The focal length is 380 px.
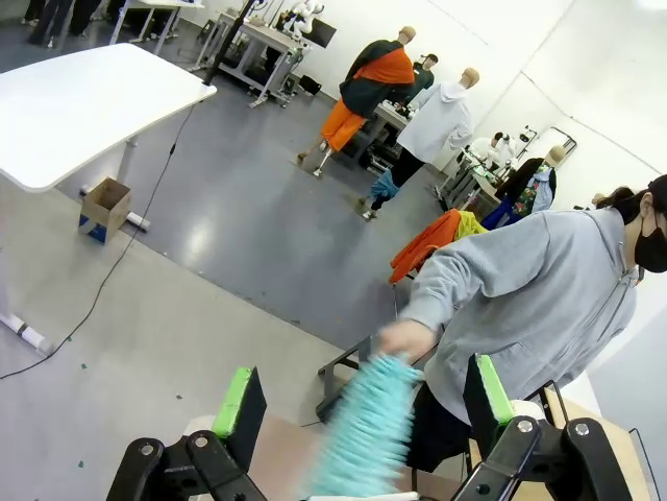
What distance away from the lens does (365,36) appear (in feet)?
16.499

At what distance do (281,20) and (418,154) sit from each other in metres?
2.794

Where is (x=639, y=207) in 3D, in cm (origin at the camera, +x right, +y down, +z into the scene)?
(67.3, -10.8, 63.3)

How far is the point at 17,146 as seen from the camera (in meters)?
0.700

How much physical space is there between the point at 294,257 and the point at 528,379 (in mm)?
1997

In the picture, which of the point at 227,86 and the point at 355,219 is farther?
the point at 227,86

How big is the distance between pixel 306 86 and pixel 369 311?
15.285 ft

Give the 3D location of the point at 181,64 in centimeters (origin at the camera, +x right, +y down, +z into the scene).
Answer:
(-180.1, -228.3, 385.3)

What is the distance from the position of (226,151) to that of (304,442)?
2941mm

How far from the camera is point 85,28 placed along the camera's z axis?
3228 millimetres

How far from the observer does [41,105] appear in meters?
0.848

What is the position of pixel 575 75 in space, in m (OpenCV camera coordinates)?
(3.563, -2.655, 4.303)

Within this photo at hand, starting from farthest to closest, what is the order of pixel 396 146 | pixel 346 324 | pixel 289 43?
pixel 396 146
pixel 289 43
pixel 346 324

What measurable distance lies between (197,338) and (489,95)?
17.299 ft

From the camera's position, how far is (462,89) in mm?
2970

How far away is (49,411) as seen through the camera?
104.0 cm

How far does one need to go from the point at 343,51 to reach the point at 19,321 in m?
5.566

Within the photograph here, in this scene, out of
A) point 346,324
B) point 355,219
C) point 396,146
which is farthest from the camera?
point 396,146

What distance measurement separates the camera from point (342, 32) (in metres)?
5.070

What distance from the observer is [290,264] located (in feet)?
8.236

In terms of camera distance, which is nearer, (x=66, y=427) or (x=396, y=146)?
(x=66, y=427)

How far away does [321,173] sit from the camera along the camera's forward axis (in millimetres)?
3831
